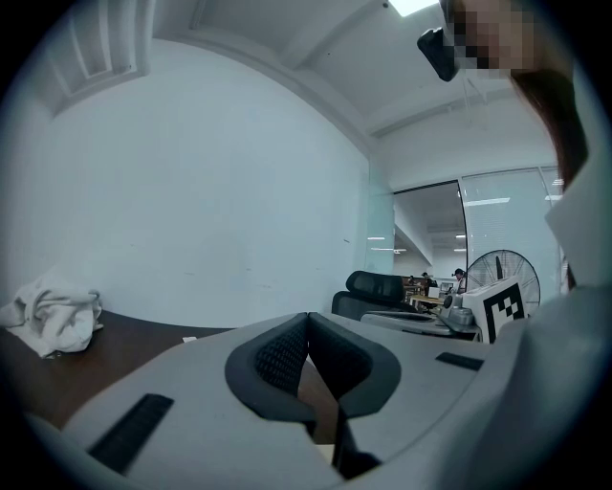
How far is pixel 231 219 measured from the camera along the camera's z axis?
714 mm

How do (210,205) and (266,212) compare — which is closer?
(210,205)

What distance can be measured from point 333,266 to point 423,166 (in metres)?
2.368

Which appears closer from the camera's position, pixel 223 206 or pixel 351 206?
pixel 223 206

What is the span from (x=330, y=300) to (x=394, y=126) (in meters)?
3.460

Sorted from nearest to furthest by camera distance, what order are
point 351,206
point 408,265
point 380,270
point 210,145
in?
point 210,145
point 351,206
point 380,270
point 408,265

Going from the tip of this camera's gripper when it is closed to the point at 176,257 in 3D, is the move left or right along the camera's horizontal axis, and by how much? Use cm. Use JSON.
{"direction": "left", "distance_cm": 62.1}

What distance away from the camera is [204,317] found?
588 millimetres

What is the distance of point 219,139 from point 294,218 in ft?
2.253

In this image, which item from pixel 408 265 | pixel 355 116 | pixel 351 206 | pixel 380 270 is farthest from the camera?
pixel 408 265

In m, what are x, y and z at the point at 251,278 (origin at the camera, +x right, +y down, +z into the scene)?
(-0.309, 0.189, 0.763)

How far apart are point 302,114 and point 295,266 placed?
4.475 feet

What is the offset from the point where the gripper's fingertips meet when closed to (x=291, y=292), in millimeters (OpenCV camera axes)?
(-117, 266, 812)

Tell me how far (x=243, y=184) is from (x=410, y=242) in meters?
4.458

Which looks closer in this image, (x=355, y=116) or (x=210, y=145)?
(x=210, y=145)

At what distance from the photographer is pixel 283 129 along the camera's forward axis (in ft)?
3.088

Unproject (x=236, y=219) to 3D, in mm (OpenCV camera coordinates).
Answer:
(-383, -132, 729)

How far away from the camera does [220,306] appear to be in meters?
0.645

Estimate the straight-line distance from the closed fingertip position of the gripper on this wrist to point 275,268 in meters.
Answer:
0.785

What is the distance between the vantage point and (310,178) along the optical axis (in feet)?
3.547

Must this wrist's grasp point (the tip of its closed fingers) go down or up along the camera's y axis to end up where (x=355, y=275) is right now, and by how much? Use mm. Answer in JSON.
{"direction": "down", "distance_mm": 172}

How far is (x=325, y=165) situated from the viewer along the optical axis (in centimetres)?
120.9

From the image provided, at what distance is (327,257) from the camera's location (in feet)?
3.803

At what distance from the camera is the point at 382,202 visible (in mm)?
1813

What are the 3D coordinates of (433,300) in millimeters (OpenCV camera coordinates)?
(3114, 1409, 2766)

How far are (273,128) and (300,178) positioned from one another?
437 mm

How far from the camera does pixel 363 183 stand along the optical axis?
1646 millimetres
